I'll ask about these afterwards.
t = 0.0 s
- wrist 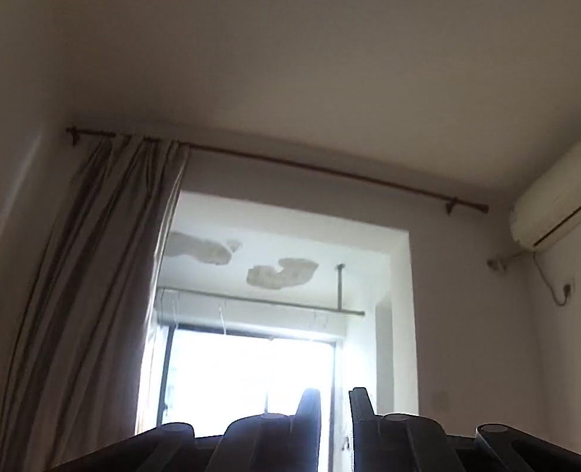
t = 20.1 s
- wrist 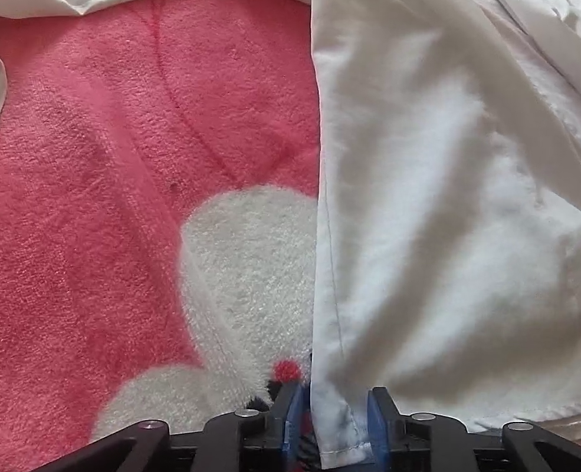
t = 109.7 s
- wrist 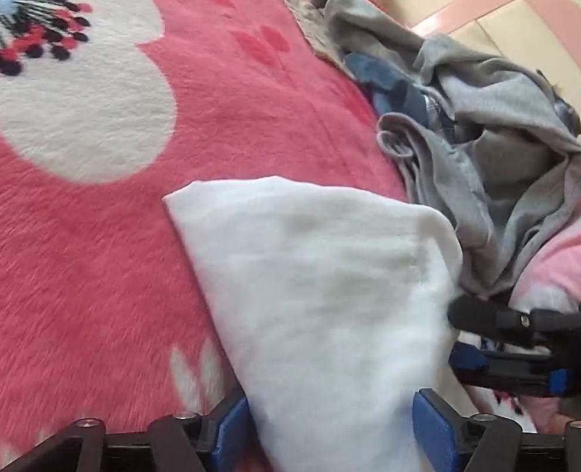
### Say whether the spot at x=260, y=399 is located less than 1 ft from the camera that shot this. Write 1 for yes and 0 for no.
1

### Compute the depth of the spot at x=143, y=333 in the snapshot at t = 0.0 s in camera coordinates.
5 ft

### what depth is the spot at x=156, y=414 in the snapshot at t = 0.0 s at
10 ft

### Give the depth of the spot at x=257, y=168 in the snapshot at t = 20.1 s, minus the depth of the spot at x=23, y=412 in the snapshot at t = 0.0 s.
-4 ft

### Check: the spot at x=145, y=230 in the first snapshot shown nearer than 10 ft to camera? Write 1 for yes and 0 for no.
1

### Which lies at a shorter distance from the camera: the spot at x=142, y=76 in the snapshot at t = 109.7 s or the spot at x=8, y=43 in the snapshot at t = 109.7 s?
the spot at x=8, y=43 in the snapshot at t = 109.7 s

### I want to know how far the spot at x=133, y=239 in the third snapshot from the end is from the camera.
6 ft

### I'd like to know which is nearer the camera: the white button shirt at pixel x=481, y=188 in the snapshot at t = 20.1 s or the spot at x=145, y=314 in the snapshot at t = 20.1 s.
the spot at x=145, y=314 in the snapshot at t = 20.1 s

